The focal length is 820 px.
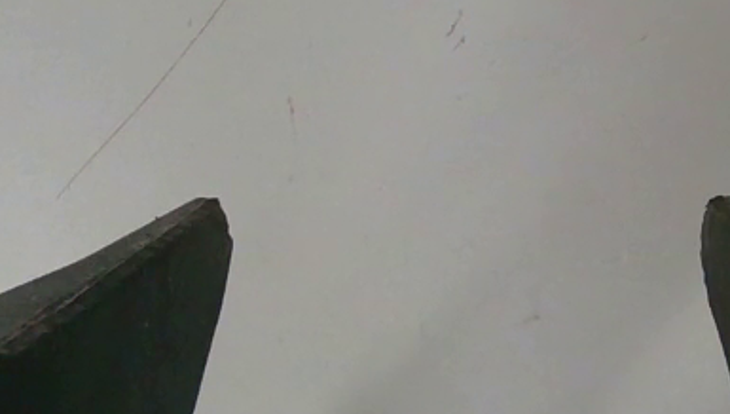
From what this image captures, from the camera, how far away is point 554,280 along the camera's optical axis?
11.10 inches

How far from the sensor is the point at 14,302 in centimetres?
10.2

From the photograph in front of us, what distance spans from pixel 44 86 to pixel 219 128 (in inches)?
2.49

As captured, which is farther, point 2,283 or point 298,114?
point 2,283

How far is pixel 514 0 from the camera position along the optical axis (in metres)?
0.26

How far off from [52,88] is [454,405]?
0.591 ft

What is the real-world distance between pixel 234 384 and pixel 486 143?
12.7 centimetres

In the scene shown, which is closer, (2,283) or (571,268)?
(571,268)

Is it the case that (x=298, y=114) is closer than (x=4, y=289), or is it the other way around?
(x=298, y=114)

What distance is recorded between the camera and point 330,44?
0.28 m

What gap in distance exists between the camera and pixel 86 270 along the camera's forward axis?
11.2 cm

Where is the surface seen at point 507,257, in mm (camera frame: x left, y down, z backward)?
(-50, 17, -283)

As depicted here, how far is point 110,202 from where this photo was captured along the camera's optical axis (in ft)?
0.99

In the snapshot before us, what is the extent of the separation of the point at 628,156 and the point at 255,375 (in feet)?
0.51

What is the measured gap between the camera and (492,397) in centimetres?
29.6

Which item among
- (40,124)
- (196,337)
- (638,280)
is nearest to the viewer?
(196,337)

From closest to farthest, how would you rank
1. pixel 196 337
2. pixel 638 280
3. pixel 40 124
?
pixel 196 337, pixel 638 280, pixel 40 124

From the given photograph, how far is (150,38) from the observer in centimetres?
28.6

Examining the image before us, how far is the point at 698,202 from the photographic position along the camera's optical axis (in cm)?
26.7

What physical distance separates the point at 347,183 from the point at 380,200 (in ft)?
0.04

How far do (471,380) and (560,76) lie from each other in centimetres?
11.2

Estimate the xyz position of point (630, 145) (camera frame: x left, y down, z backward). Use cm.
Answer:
(-9.0, -2.1, -26.7)

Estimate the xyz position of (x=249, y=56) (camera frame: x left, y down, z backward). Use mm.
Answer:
(39, -52, -281)
